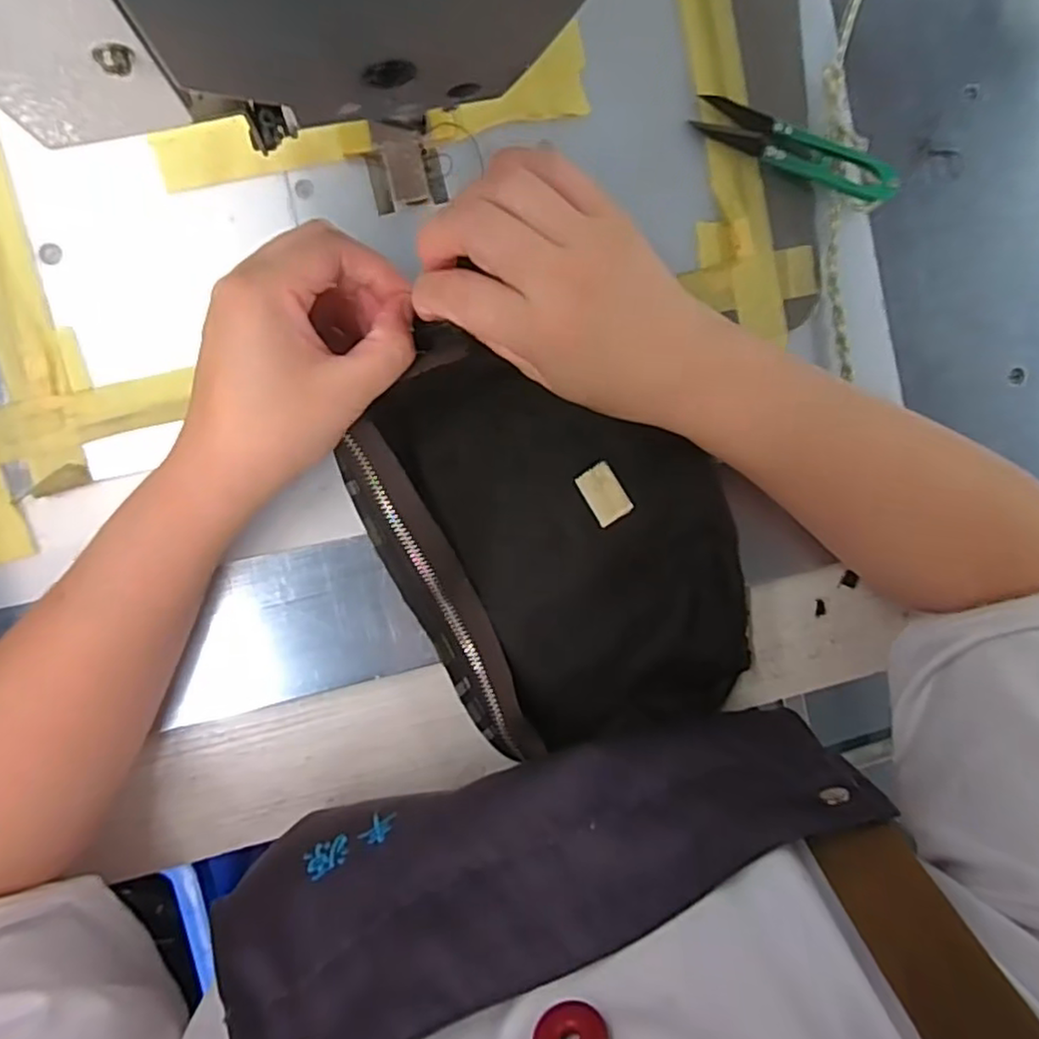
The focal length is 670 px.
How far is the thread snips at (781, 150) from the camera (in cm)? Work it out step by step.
Edges: (691, 121), (889, 199)
Actual span ≈ 10.6 cm
Apparent span = √((889 - 691)² + (199 - 121)²) = 213 px
Distance = focal length × actual span / apparent span = 670 × 10.6 / 213 = 33.3 cm
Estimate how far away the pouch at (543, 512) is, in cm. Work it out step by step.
Edges: (445, 322), (649, 727)
Actual span ≈ 21.9 cm
Apparent span = √((649 - 445)² + (727 - 322)²) = 453 px
Distance = focal length × actual span / apparent span = 670 × 21.9 / 453 = 32.4 cm
